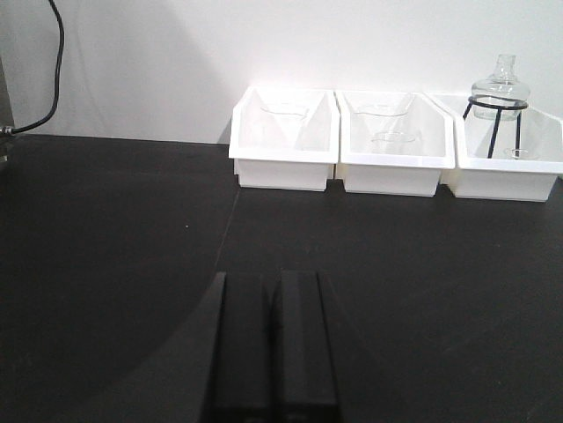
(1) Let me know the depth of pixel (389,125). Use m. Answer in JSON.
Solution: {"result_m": 0.754}
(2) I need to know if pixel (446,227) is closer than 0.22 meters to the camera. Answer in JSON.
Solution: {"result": false}
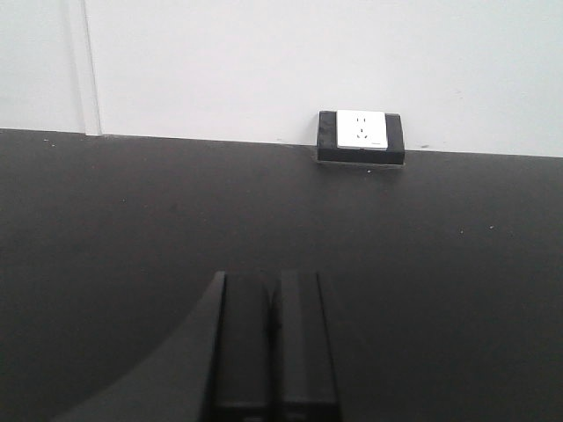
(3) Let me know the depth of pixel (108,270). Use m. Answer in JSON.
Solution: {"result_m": 0.435}
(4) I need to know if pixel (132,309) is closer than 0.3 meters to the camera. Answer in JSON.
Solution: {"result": false}
